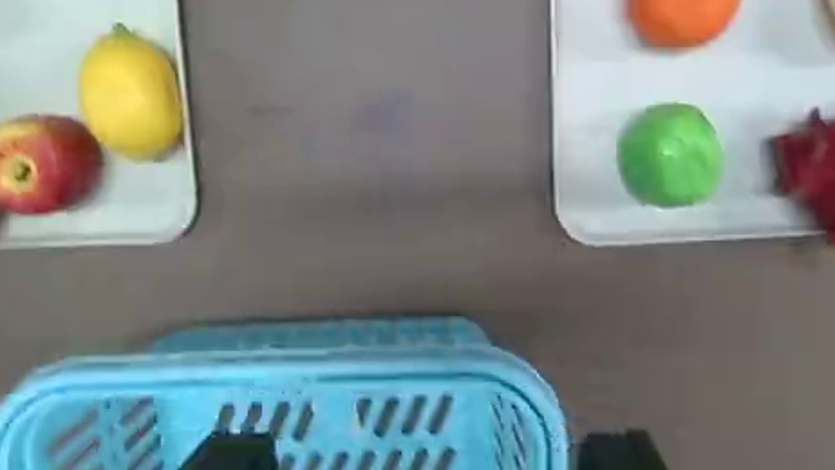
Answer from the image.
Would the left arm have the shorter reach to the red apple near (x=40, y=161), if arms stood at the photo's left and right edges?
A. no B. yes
B
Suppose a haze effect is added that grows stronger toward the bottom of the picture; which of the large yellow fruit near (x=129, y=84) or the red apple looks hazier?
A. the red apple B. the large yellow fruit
A
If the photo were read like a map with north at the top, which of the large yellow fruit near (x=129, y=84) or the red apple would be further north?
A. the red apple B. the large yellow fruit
B
